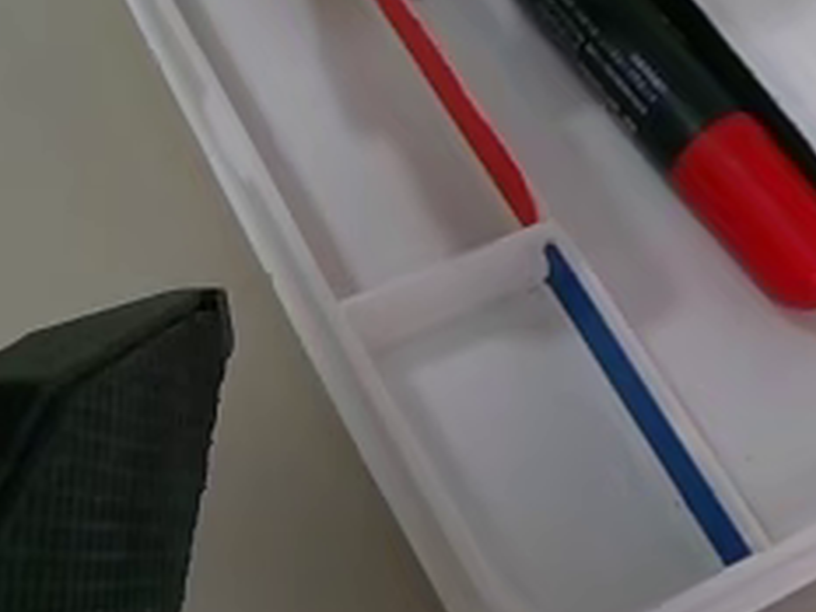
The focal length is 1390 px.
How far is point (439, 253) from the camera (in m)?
0.22
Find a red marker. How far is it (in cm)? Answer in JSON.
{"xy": [691, 127], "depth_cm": 22.2}
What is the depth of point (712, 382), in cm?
21.1
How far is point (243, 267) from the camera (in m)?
0.21
